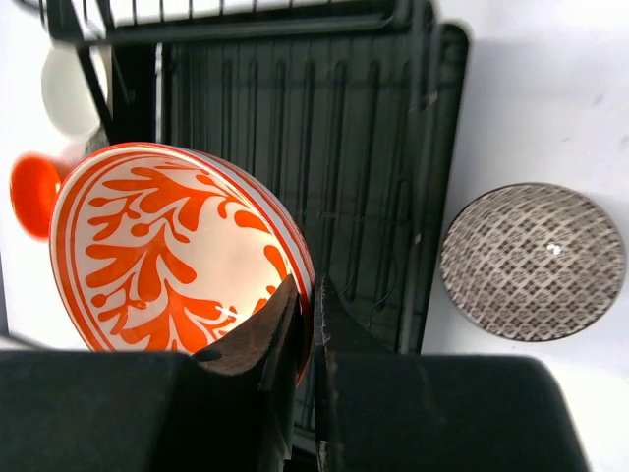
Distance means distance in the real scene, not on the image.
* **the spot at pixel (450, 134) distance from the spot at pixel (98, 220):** 9.5 in
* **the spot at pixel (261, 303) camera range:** 7.1 in
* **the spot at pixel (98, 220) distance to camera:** 6.5 in
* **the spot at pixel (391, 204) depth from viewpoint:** 13.3 in
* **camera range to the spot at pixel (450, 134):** 11.4 in
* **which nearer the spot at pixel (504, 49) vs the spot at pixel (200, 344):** the spot at pixel (200, 344)
